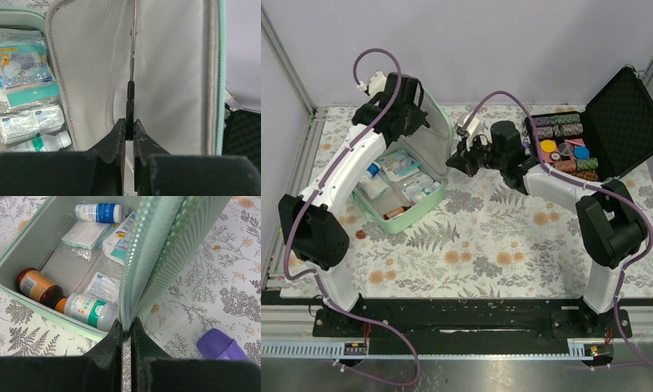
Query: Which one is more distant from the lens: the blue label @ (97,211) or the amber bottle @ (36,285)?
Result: blue label
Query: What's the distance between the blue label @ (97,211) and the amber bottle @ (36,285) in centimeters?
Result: 17
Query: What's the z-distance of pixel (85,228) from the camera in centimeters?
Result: 36
